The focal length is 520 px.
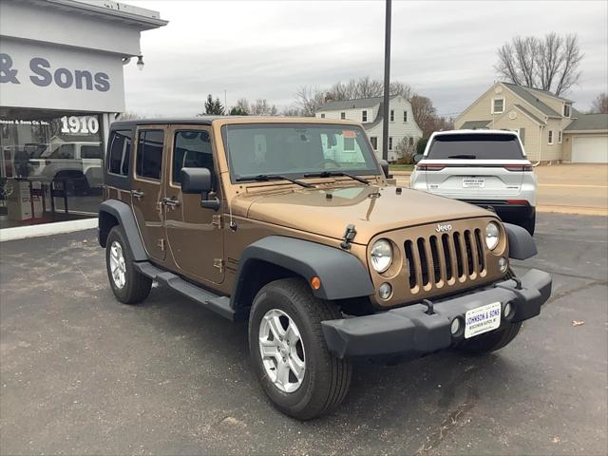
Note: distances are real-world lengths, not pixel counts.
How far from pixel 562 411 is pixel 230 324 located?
2.87 metres

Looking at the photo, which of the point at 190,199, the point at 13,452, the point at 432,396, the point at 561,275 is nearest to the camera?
the point at 13,452

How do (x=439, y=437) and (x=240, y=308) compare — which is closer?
(x=439, y=437)

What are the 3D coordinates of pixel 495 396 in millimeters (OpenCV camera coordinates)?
(1285, 1132, 3502)

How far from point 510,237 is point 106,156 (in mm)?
4439

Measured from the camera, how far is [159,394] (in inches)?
141

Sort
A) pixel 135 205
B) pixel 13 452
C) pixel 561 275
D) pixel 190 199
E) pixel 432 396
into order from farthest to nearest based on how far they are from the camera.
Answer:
pixel 561 275
pixel 135 205
pixel 190 199
pixel 432 396
pixel 13 452

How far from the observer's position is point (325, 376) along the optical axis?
291 centimetres

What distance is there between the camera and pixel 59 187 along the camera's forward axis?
35.6ft

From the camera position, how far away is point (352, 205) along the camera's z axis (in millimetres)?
3426

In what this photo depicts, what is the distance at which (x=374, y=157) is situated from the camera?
4746 mm

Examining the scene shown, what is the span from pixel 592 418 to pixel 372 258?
175cm

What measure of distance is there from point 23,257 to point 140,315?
398 cm

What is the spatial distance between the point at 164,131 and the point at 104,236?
1.96m

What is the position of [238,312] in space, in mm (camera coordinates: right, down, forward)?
(-453, 585, 3631)

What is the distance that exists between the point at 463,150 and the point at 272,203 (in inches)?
237

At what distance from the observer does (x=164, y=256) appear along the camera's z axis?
4.77m

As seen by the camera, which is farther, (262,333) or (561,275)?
(561,275)

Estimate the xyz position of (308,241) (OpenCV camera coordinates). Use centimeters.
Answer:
(3, 8, 310)

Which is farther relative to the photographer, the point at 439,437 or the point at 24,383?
the point at 24,383

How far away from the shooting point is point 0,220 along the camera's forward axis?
32.5ft

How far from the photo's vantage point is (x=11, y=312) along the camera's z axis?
17.9ft

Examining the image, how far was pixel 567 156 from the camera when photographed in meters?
45.9
